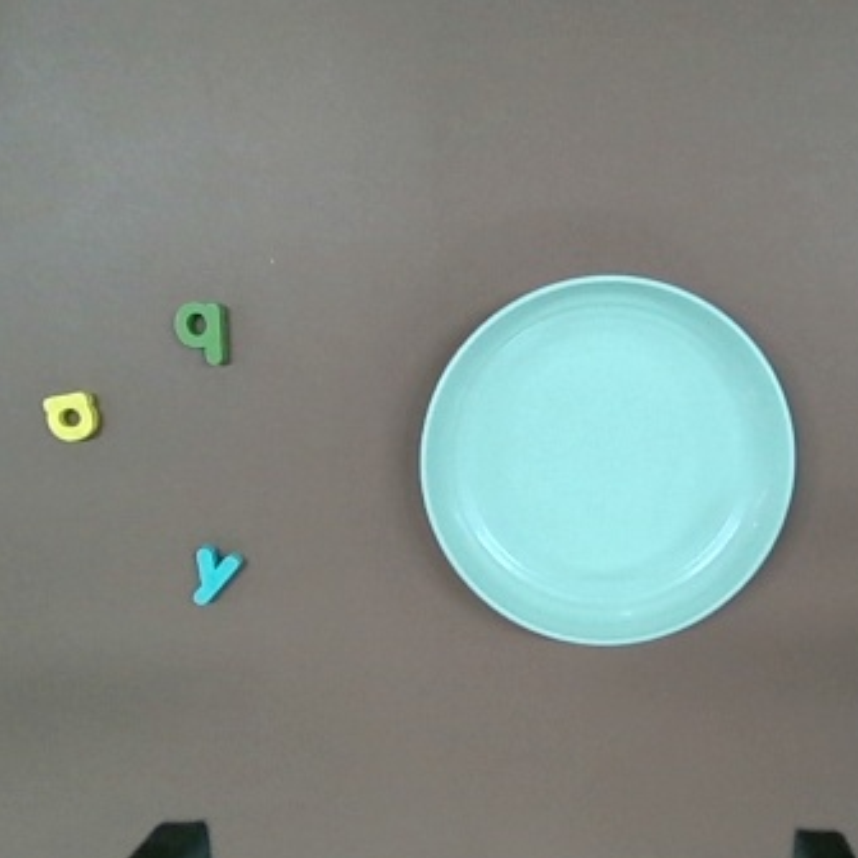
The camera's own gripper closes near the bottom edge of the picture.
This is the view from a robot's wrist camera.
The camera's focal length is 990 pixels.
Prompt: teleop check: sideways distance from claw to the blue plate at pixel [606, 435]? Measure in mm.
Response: Right by 31 mm.

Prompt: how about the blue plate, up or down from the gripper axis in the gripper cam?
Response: Up.

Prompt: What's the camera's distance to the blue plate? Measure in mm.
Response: 543 mm.

